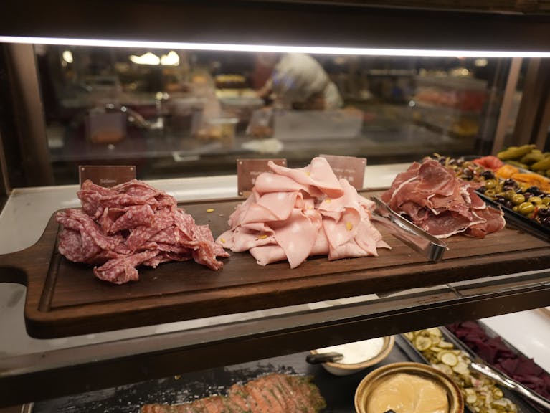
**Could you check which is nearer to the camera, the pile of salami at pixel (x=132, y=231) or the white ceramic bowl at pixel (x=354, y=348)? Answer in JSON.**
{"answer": "pile of salami"}

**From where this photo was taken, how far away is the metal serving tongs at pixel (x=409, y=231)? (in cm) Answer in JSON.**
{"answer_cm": 86.8}

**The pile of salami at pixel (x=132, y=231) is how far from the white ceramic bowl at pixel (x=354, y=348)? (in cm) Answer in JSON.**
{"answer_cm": 39.7}

